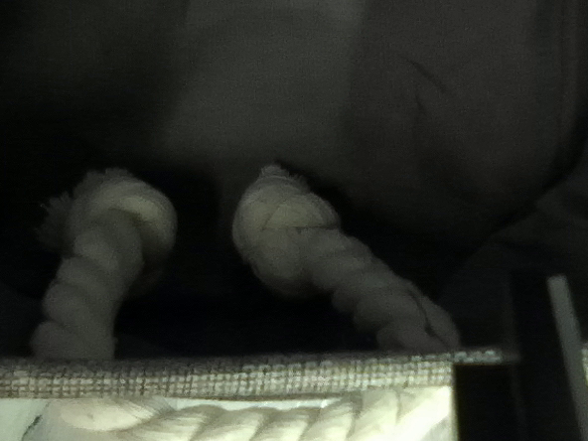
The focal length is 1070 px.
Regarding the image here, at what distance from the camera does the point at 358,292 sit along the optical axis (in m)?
0.267

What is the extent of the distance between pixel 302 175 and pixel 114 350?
0.319 ft

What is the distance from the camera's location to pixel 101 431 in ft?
0.739

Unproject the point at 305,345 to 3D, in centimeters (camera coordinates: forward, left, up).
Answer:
(29.0, -0.3, -3.4)

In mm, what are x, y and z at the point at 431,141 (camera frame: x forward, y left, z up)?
(326, -42, 24)

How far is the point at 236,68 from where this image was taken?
1.052 feet

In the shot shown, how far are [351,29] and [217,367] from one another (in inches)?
5.82

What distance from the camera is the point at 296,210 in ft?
0.983

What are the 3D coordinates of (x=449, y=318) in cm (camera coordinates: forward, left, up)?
(25.0, -3.7, -2.3)

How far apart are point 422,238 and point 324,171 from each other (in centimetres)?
3.6

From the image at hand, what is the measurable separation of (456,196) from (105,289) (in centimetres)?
11.9

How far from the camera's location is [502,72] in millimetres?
327

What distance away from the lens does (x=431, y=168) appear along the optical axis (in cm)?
32.6

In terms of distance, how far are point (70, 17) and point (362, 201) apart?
9.7 cm

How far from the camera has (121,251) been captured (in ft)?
0.885

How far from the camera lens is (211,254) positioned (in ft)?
1.020

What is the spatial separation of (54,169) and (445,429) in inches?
5.54

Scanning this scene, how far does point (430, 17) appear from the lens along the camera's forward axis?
32.5 cm
